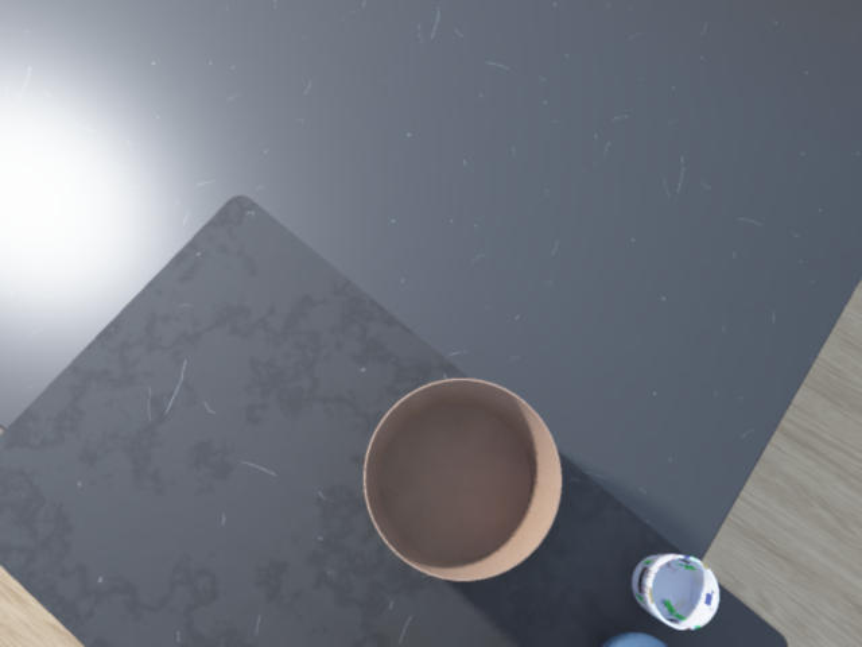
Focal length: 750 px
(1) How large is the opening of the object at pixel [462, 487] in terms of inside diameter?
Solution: Approximately 130 mm
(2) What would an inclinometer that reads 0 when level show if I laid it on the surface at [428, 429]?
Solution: Approximately 0 degrees
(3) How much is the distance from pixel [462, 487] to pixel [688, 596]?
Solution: Approximately 189 mm
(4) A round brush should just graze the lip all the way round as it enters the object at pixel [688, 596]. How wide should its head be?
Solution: Approximately 46 mm
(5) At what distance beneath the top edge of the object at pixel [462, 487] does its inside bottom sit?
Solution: Approximately 92 mm
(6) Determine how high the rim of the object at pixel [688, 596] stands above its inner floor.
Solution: Approximately 43 mm
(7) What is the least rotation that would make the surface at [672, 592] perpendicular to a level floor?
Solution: Approximately 90 degrees
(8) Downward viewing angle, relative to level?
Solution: Approximately 76 degrees
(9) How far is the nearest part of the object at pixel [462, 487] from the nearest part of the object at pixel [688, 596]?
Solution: Approximately 88 mm
